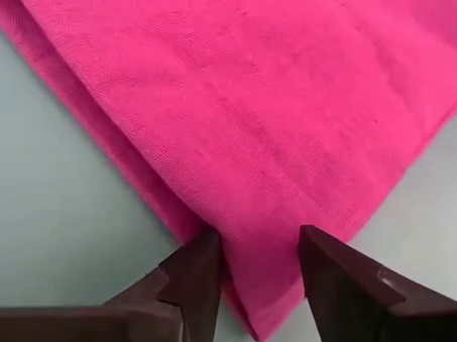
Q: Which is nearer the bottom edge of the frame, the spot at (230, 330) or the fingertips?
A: the spot at (230, 330)
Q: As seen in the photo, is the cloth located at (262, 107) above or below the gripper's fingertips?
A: above
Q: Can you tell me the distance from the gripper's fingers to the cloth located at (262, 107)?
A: around 0.057 metres
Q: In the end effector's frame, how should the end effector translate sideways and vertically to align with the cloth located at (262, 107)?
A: right 0.004 metres, up 0.039 metres
